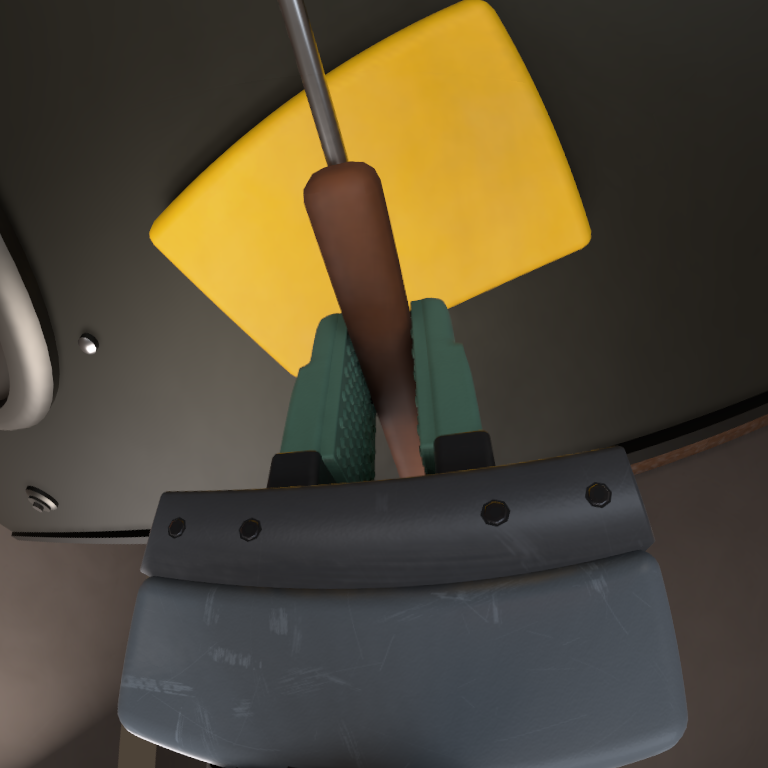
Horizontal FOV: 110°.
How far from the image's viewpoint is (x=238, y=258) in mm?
204

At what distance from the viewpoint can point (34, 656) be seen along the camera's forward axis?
122.2 cm

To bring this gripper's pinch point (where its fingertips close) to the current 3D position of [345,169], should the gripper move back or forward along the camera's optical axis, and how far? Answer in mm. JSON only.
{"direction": "back", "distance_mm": 54}

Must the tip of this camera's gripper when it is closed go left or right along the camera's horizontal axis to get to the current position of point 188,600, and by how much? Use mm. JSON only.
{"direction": "left", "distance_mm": 37}

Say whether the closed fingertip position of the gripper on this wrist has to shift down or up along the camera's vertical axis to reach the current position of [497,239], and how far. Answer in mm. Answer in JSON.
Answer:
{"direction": "up", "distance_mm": 66}

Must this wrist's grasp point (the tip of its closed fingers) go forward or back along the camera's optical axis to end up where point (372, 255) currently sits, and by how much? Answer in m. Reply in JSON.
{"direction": "back", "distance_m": 0.043}

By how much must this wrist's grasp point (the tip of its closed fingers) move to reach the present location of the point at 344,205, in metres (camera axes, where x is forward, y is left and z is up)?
(-0.052, 0.011, 0.027)

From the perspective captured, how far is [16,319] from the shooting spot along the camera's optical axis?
22.4cm

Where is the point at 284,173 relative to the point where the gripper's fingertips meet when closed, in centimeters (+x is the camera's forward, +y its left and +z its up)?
(3.9, 5.1, 9.1)

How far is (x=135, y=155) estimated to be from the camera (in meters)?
0.18

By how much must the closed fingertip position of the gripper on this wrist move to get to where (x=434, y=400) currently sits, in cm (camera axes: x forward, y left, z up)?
(-4.4, -0.9, -1.5)

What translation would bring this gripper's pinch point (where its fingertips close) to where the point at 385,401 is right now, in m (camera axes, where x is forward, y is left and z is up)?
(-0.006, 0.002, -0.016)

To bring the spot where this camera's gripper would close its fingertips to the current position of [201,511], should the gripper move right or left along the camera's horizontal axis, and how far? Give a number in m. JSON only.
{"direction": "left", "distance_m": 0.039}

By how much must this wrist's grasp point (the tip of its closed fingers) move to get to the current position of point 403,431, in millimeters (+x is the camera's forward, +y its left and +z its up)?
(6, -4, -27)

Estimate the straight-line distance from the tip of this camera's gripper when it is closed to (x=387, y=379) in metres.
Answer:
0.02

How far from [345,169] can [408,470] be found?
0.375 feet

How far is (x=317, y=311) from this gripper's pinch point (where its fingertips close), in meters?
0.12

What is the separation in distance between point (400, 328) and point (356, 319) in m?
0.01

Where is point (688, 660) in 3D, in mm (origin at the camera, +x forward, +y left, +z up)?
(1192, -1477, -1342)
